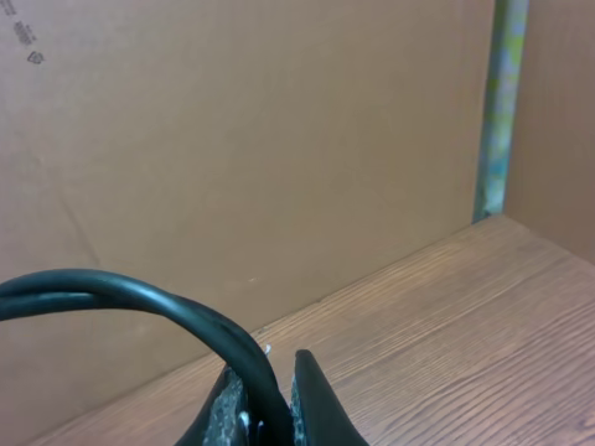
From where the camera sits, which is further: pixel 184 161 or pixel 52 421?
pixel 52 421

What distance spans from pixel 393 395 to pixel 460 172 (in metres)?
0.425

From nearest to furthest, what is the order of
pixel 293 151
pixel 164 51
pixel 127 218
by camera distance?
pixel 164 51, pixel 127 218, pixel 293 151

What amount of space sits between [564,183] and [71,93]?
2.472 ft

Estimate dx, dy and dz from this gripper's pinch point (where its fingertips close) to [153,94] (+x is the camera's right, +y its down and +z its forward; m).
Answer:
(-0.170, -0.188, 0.380)

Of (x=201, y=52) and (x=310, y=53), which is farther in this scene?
(x=310, y=53)

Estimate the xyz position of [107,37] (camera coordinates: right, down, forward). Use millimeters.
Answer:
(-206, -201, 427)

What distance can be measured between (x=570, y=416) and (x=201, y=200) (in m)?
0.560

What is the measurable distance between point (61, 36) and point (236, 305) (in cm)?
45.7

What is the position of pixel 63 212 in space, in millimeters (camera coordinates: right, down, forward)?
(-294, -13, 496)

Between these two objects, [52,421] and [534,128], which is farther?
[534,128]

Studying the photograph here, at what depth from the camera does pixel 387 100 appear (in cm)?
61.8

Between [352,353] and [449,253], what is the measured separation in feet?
0.950

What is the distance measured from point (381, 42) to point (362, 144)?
0.488 ft

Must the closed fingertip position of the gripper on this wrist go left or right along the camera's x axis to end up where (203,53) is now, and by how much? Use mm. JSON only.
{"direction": "left", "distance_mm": 110}

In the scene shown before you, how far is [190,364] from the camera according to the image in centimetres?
69.4

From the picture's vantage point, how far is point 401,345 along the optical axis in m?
0.646

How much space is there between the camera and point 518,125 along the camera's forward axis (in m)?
0.728

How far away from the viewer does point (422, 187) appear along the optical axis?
73.9 cm

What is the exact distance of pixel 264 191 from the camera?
1.979ft

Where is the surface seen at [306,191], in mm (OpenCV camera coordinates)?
(14, -50, 636)

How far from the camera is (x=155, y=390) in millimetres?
666

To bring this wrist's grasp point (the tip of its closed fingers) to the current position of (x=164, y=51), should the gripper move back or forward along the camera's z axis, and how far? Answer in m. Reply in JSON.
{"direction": "forward", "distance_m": 0.362}

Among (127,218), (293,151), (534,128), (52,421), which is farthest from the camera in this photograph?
(534,128)

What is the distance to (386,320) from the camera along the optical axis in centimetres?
68.9

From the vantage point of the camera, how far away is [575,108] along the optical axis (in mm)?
617

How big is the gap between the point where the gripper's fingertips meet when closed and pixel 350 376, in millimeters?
569
